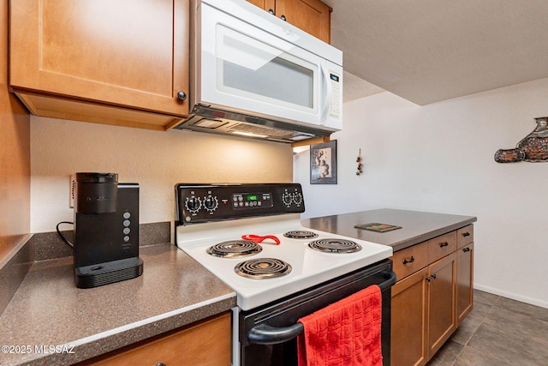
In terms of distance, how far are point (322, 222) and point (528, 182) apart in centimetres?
224

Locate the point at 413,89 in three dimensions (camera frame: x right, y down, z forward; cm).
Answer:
(144, -97, 254)

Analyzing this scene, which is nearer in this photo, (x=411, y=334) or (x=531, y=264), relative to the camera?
(x=411, y=334)

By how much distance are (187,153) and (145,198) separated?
0.93 feet

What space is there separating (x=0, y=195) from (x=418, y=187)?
3.55m

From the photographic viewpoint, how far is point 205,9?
32.6 inches

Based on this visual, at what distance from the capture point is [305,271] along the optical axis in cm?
80

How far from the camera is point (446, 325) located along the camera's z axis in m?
1.67

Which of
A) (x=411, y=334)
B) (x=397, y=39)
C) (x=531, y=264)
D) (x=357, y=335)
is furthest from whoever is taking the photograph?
(x=531, y=264)

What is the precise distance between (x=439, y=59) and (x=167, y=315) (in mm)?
2408

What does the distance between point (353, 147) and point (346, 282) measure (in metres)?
3.26

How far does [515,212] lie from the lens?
97.3 inches

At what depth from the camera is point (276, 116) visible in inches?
40.0

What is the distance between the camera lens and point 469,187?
2.74 meters

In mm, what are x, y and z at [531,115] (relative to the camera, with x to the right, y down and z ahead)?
(2466, -648, 2355)

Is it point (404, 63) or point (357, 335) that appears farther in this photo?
point (404, 63)

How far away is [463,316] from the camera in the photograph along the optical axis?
1906 mm

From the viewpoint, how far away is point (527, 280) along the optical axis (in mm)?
2416

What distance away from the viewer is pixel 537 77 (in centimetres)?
227

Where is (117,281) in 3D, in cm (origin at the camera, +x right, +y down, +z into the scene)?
(-46, 29, 72)

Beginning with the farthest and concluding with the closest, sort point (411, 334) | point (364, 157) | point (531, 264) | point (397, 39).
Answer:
point (364, 157)
point (531, 264)
point (397, 39)
point (411, 334)

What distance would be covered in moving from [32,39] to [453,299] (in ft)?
8.16

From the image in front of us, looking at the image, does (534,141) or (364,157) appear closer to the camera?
(534,141)
